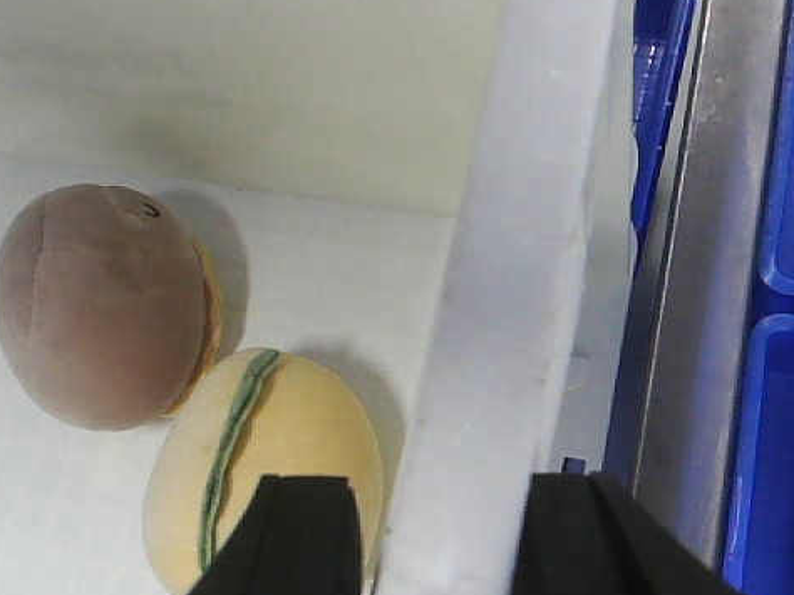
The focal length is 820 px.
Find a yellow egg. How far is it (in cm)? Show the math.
Pixel: (309, 426)
Opposite edges: (149, 485), (376, 443)
Size in the image = sqrt((376 - 149)**2 + (485 - 443)**2) = 231 px
Actual size ~ 7.5 cm
Depth = focal length * actual size / size in the image = 820 * 7.5 / 231 = 26.6 cm
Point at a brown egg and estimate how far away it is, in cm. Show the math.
Pixel: (104, 292)
Opposite edges: (105, 186), (105, 428)
Size in the image = 428 - 186 = 242 px
Actual size ~ 8.9 cm
Depth = focal length * actual size / size in the image = 820 * 8.9 / 242 = 30.2 cm
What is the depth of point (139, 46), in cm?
25.9
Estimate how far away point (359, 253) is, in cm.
35.0
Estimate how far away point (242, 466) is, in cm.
25.2
